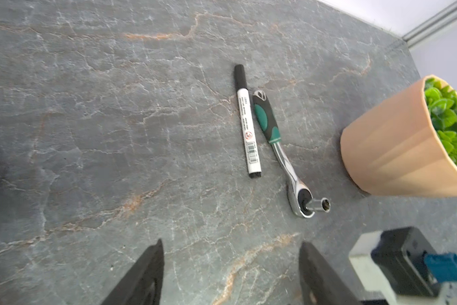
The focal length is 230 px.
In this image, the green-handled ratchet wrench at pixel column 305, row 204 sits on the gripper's right.
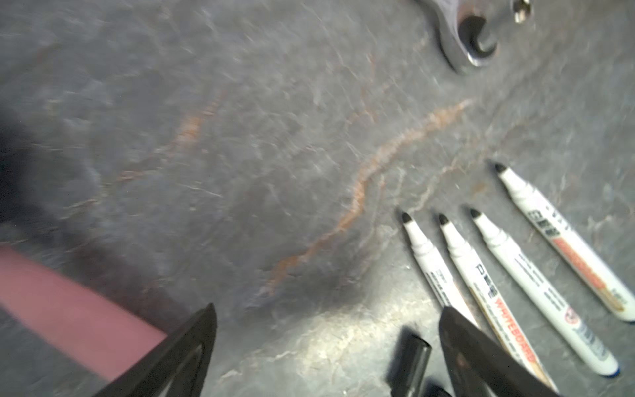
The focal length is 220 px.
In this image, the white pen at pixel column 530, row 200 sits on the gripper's right.
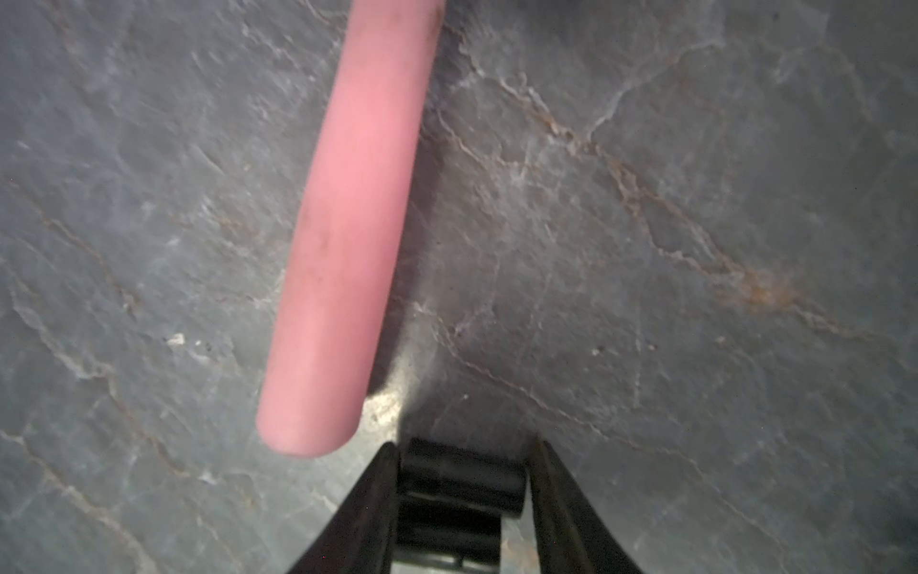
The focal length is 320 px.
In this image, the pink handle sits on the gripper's left.
